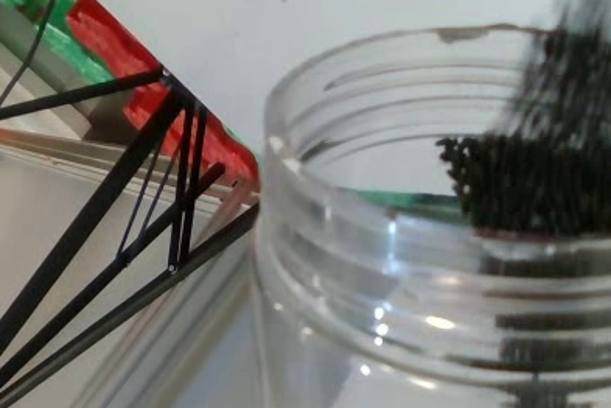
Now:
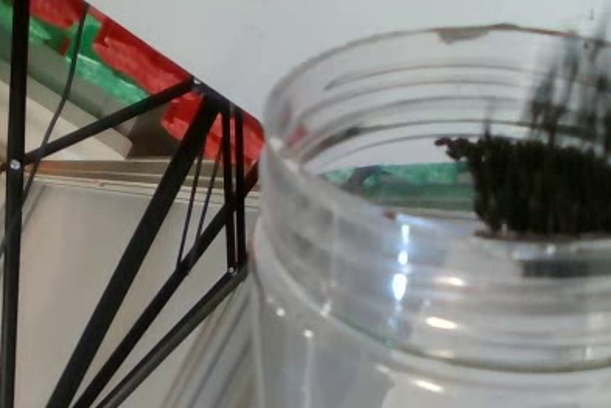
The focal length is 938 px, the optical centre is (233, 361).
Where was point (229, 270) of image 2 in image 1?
[169, 268]
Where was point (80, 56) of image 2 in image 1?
[49, 26]
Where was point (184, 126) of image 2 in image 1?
[145, 117]
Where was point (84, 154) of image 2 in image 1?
[39, 128]
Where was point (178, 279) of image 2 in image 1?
[116, 269]
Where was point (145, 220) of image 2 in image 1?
[91, 203]
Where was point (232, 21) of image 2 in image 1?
[210, 15]
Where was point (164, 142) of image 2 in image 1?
[122, 130]
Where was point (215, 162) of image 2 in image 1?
[171, 159]
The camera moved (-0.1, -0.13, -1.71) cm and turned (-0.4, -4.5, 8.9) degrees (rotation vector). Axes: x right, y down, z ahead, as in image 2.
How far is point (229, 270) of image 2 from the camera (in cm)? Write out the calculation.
Same point in image 1: (169, 268)
Lens distortion: small
Without the rotation = (169, 268) rotated by (0.4, 4.5, -8.9) degrees = (228, 267)
Parallax in y = 267 - 270 = -3 px, too small to triangulate
Depth ~ 85.6 cm
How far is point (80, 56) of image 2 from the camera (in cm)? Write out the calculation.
Same point in image 1: (49, 26)
Lens distortion: small
Without the rotation = (49, 26) rotated by (0.4, 4.5, -8.9) degrees = (75, 50)
Parallax in y = 50 - 56 = -6 px, too small to triangulate
Depth ~ 117.9 cm
